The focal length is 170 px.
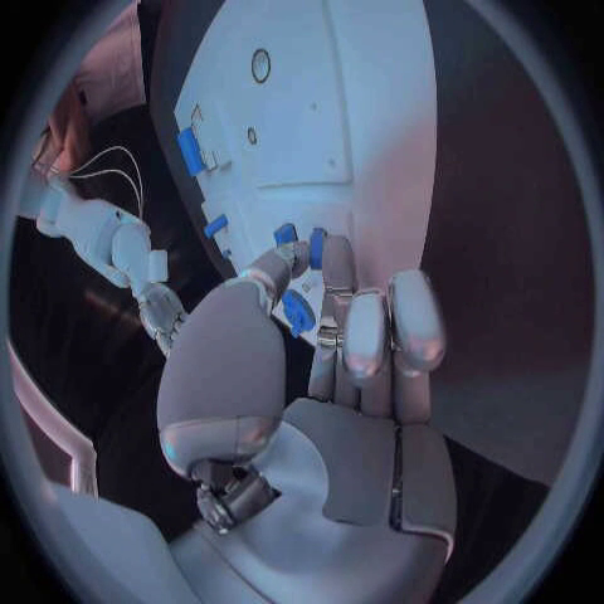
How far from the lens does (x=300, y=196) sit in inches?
5.29

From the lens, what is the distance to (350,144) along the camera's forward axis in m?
0.09

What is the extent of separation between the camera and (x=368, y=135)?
0.255ft

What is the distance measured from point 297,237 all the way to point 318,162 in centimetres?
6.7

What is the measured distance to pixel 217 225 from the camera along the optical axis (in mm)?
226

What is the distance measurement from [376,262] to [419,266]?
1.31 inches

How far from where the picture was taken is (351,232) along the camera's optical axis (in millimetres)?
123

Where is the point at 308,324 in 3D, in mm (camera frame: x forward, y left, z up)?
(238, -7, -26)

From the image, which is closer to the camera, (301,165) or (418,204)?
(418,204)

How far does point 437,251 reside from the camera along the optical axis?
0.294 feet

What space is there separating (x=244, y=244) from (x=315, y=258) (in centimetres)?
16.8

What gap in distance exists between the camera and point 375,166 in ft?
0.28

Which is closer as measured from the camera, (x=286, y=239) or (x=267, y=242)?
(x=286, y=239)

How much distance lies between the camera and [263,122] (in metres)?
0.10

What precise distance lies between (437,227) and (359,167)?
0.190 feet

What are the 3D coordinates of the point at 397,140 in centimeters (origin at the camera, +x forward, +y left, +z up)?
(7.0, -5.2, 7.2)

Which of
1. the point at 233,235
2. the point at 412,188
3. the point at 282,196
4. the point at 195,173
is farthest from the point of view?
the point at 233,235

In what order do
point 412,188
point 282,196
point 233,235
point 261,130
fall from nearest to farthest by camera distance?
point 412,188 → point 261,130 → point 282,196 → point 233,235

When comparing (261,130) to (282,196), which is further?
(282,196)

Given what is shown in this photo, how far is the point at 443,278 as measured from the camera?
0.312 ft

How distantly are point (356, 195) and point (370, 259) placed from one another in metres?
0.04

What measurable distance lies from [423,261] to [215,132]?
0.22 m

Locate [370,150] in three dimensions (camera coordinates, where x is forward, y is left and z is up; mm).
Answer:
(82, -40, 73)
